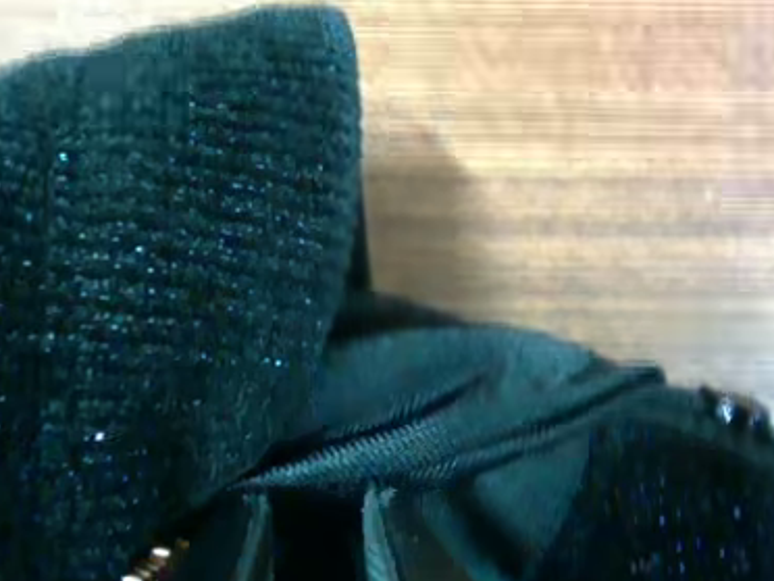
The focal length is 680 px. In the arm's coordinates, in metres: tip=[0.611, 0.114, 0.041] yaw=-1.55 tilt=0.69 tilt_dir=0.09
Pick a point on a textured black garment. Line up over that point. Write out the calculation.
Textured black garment: pixel (32, 309)
Going straight down, the gripper lands at: (332, 482)
Gap right in the image ≈ -0.036 m
Gap up in the image ≈ 0.025 m
Image right, in the arm's axes = (cos(yaw), sin(yaw)) = (cos(-1.55), sin(-1.55)) = (0.021, -1.000)
Image up, in the arm's axes = (-sin(yaw), cos(yaw)) = (1.000, 0.021)
Move = gap right * image right + gap up * image up = -0.036 * (0.021, -1.000) + 0.025 * (1.000, 0.021) = (0.024, 0.037) m
Target = tip + move = (0.611, 0.114) + (0.024, 0.037) = (0.635, 0.151) m
Length of the move = sqrt(0.024^2 + 0.037^2) = 0.044 m
Lined up to begin with (within 0.02 m)? 0.044 >= 0.02, so no
